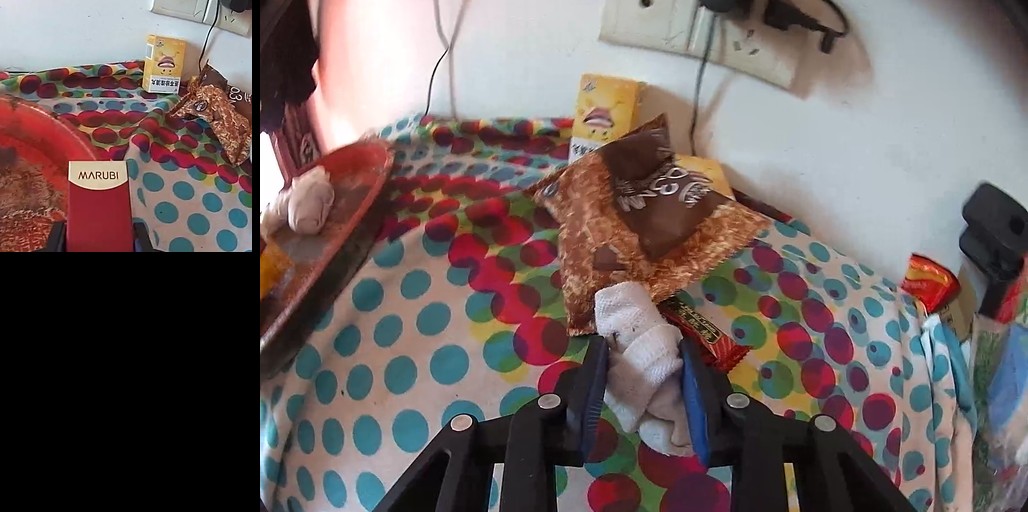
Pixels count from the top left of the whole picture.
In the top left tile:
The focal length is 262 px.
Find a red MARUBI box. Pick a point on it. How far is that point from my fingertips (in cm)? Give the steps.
Where the fingertips would meet: pixel (97, 227), depth ≈ 13.1 cm
Red MARUBI box: pixel (99, 227), depth ≈ 10.0 cm
Forward = object depth - fingertip depth = 10.0 - 13.1 = -3.1 cm
Right of the fingertips ≈ 0.1 cm
Down from the fingertips ≈ -0.8 cm
Straight-line distance = sqrt(forward^2 + right^2 + down^2) = sqrt((-3.1)^2 + 0.1^2 + (-0.8)^2) = 3.2 cm
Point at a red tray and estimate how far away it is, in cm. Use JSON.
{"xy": [34, 116], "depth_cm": 26.3}
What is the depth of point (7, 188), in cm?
23.4
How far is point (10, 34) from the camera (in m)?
0.35
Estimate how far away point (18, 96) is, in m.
0.33
